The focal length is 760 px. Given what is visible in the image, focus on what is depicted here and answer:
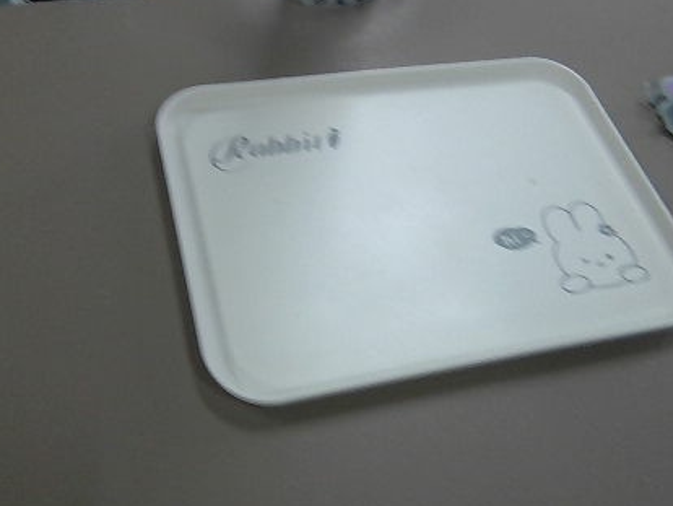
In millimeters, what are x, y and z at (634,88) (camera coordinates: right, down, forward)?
(227, -125, 573)

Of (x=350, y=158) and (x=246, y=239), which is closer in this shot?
(x=246, y=239)

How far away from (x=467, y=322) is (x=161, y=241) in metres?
0.182

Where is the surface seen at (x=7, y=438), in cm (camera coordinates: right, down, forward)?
(-15.8, 8.9, 36.5)

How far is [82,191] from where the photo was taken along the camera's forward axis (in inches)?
17.81

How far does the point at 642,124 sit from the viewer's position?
551mm

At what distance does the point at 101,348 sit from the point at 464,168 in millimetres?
256

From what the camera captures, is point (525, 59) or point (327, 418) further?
point (525, 59)

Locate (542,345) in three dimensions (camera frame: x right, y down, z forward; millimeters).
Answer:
(116, 52, 425)

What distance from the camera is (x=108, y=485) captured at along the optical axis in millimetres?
358

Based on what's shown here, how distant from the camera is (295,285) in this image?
43.2 centimetres

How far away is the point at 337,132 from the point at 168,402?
215 mm

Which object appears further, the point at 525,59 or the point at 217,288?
the point at 525,59

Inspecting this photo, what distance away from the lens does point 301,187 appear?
1.553 ft

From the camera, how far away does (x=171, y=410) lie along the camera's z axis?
0.383m

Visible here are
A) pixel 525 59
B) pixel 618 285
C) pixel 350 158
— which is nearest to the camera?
pixel 618 285

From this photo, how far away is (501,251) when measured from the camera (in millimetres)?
466

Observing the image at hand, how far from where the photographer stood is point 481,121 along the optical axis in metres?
0.528

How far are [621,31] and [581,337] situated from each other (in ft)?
1.001

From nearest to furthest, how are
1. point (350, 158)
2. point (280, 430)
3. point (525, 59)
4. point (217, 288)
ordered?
point (280, 430) < point (217, 288) < point (350, 158) < point (525, 59)

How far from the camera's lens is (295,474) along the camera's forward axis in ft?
1.223

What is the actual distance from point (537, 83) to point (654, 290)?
0.598 ft

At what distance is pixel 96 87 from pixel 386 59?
0.205 metres
